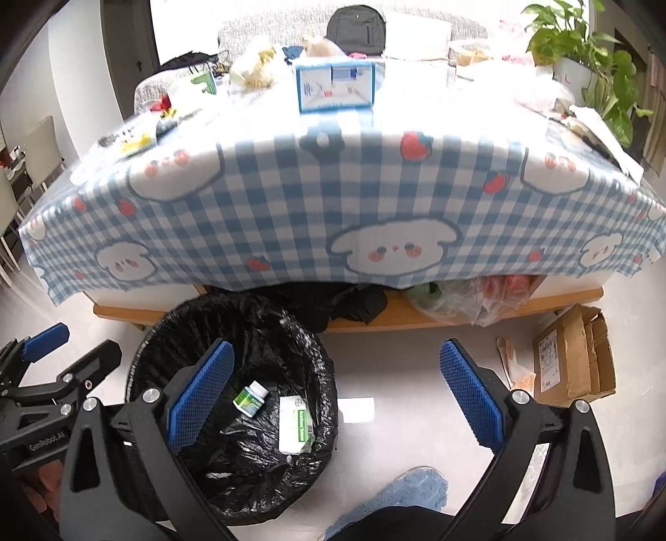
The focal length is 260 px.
Estimate the distance between the camera and pixel (369,422). I need it in mm. Just the number.
Answer:
434
Tell me the distance from the camera to pixel (220,451). I need it in mm. Just the number.
Answer:
336
Which would the camera see as farther away: pixel (351,215) or pixel (346,354)?
Answer:
pixel (346,354)
What's the depth to pixel (374,238) in mm? Just the number.
Answer:
229
